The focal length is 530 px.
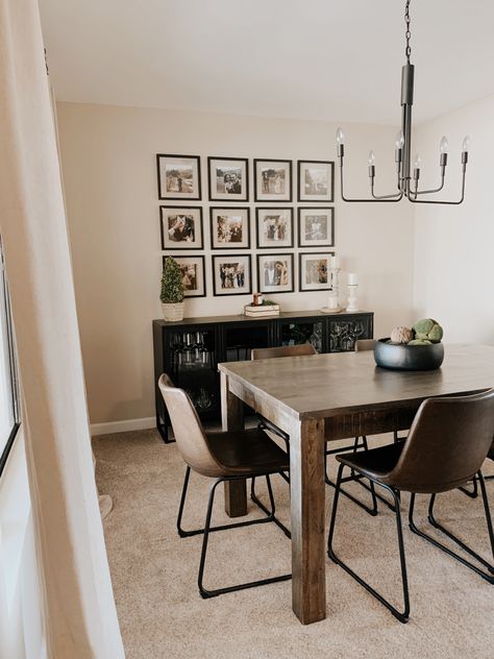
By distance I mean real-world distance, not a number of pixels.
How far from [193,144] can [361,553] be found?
10.7 ft

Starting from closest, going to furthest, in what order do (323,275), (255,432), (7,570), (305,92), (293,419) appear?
(7,570)
(293,419)
(255,432)
(305,92)
(323,275)

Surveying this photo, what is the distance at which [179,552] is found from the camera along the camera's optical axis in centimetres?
248

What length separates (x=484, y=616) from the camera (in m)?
1.96

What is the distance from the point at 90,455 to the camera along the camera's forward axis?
145 cm

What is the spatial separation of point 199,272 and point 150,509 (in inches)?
82.3

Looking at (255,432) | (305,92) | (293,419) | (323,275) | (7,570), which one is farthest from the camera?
(323,275)

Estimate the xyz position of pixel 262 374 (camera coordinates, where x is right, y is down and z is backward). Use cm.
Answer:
(7, 22, -254)

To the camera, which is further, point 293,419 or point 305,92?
point 305,92

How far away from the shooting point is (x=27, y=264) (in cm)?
120

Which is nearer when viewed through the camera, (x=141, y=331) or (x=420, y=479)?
(x=420, y=479)

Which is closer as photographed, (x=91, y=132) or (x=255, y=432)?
(x=255, y=432)

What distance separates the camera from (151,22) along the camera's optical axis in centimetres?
273

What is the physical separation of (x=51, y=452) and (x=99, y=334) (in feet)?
9.91

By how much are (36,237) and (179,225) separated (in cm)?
315

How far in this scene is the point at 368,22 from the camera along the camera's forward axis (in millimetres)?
2750

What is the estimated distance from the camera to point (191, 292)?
440cm

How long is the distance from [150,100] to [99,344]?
1.91 metres

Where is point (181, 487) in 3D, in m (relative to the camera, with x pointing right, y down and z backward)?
(-0.39, 0.96, -3.21)

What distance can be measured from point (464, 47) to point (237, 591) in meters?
3.17

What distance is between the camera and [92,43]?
117 inches

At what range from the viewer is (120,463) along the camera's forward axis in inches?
143

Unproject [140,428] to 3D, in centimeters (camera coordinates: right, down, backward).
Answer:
(-89, 82, -442)
